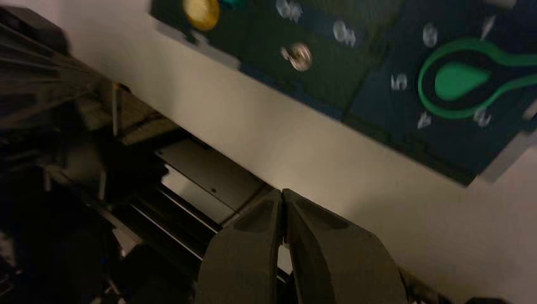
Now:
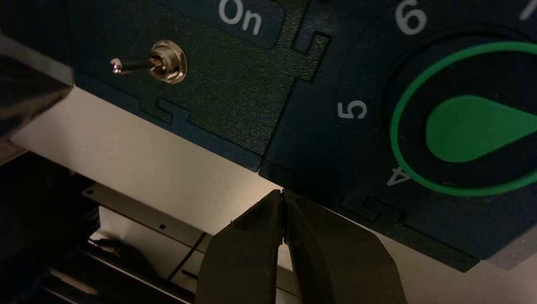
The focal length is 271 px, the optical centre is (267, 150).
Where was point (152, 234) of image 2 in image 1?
[204, 194]
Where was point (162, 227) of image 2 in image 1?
[213, 190]
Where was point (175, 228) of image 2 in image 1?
[223, 193]
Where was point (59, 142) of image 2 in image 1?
[168, 96]
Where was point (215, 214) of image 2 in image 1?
[276, 165]
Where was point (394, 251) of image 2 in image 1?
[416, 208]
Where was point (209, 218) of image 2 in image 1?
[270, 168]
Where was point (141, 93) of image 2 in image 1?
[280, 42]
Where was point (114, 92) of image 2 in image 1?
[262, 41]
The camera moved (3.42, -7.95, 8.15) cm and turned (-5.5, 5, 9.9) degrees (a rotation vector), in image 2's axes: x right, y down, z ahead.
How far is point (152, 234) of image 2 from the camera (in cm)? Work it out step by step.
Match in image 1: (204, 194)
Lens distortion: small
With the camera's turn undone = (204, 194) rotated by (5.5, -5, -9.9) degrees = (186, 181)
Shift in y = 181 - 234 = -53 px
Pixels from centre = 181 - 150 = 31 px
Depth = (focal length * move down - pixels from centre * move ahead) / shift = (271 * (-7.95) - 31 * 8.15) / (-53) = (-2154.45 - 252.65) / (-53) = -2407.1 / (-53) = 45.4 cm
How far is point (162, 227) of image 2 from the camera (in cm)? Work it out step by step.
Match in image 1: (213, 190)
Lens distortion: small
With the camera's turn undone = (213, 190) rotated by (5.5, -5, -9.9) degrees = (194, 175)
Shift in y = 175 - 227 = -52 px
Pixels from centre = 175 - 150 = 25 px
Depth = (focal length * move down - pixels from centre * move ahead) / shift = (271 * (-7.95) - 25 * 8.15) / (-52) = (-2154.45 - 203.75) / (-52) = -2358.2 / (-52) = 45.3 cm
